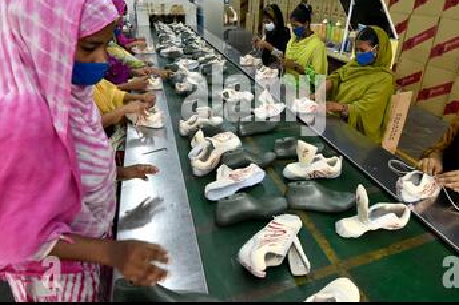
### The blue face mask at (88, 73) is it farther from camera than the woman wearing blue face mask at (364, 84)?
no

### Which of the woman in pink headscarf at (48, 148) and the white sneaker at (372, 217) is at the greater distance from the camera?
the white sneaker

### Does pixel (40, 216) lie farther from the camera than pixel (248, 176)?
no

